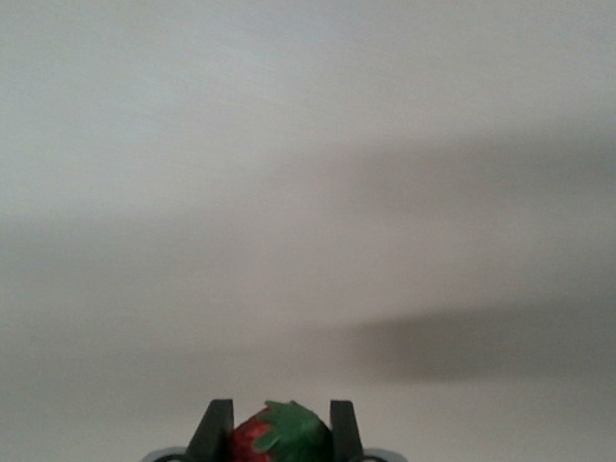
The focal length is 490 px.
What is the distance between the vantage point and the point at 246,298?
0.796 ft

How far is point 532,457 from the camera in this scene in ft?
0.781

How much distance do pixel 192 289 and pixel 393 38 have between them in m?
0.151

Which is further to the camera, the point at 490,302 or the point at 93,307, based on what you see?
the point at 93,307

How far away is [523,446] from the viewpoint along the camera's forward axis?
23.7 centimetres

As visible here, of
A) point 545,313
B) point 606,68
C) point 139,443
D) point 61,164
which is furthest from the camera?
point 139,443

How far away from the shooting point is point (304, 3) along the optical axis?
0.205 metres

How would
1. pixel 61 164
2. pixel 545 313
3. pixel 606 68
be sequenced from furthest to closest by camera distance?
pixel 61 164
pixel 545 313
pixel 606 68

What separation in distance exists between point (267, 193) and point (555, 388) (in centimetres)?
16.7

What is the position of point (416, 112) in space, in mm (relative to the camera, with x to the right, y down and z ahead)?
(46, -51, 208)

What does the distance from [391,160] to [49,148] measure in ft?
0.543

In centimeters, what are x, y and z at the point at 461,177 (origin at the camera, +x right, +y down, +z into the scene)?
(6.7, -2.3, 21.2)

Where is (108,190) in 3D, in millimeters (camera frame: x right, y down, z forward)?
(-98, -20, 240)

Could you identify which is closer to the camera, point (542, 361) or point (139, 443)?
point (542, 361)

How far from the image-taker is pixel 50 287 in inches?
10.22

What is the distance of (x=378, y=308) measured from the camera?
23.2cm

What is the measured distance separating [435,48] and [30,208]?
0.210 meters

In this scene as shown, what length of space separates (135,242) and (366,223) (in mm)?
116

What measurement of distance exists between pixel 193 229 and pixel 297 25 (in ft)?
0.344

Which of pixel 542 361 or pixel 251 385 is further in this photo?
pixel 251 385

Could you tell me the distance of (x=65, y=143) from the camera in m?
0.238

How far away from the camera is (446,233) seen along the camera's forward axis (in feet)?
0.717

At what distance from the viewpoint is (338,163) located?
0.219 meters
